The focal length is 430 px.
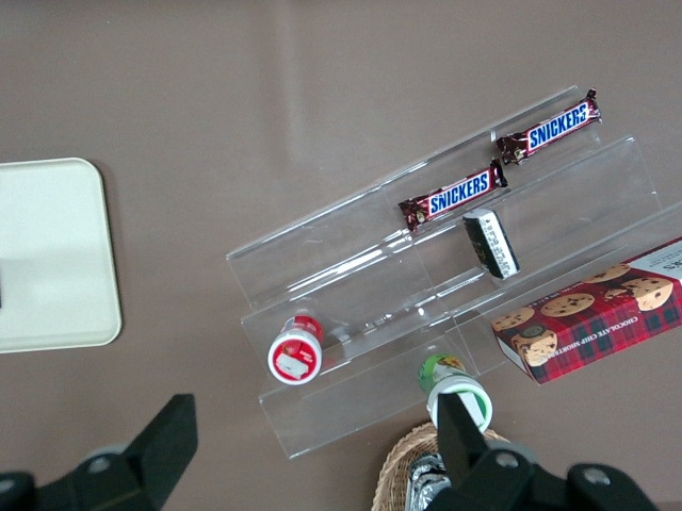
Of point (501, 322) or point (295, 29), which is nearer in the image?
point (501, 322)

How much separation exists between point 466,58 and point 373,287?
31.9cm

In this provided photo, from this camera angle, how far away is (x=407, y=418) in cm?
59.2

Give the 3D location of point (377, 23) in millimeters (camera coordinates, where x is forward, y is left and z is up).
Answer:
(537, -38, 289)

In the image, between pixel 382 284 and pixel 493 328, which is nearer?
pixel 493 328

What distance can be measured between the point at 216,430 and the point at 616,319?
19.90 inches

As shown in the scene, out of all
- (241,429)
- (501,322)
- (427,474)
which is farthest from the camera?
(241,429)

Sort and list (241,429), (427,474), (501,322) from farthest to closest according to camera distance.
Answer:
(241,429) > (427,474) > (501,322)

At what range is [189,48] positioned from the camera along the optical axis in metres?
0.536

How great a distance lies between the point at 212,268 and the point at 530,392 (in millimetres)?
466

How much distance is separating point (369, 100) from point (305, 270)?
23.7 centimetres

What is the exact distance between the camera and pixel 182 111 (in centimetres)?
54.3

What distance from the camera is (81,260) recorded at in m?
0.560

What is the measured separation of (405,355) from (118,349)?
386 millimetres

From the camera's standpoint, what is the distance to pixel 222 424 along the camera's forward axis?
58.8 centimetres

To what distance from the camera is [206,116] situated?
1.784 ft

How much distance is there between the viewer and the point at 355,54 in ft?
1.773

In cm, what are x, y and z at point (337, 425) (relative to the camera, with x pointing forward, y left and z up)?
(48.0, 1.2, -19.7)

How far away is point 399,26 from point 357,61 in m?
0.068

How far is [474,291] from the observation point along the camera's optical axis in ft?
1.855

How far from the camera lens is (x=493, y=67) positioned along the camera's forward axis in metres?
0.545

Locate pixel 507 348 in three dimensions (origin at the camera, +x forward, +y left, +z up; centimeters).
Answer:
(42.9, -16.2, -9.8)
